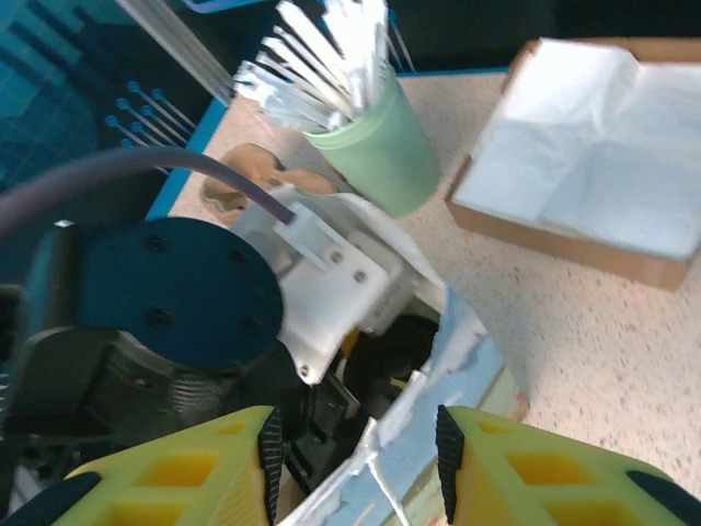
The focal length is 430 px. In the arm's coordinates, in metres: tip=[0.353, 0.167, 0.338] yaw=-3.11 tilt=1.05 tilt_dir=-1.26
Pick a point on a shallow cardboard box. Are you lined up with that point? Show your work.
Shallow cardboard box: at (653, 271)
Where the gripper would land, going straight down: (533, 490)
Offset right in the image ≈ 0.126 m
Offset up in the image ≈ 0.149 m
Image right, in the arm's axes = (cos(yaw), sin(yaw)) = (cos(-3.11), sin(-3.11)) = (-1.000, -0.032)
Image up, in the arm's axes = (-sin(yaw), cos(yaw)) = (0.032, -1.000)
Move = offset right · image right + offset up · image up = 0.126 · (-1.000, -0.032) + 0.149 · (0.032, -1.000) = (-0.121, -0.153) m
Target = tip + move = (0.353, 0.167) + (-0.121, -0.153) = (0.232, 0.014) m
Length of the move = √((-0.121)² + (-0.153)²) = 0.195 m
Lined up (within 0.02 m)? 0.195 ≥ 0.02, so no
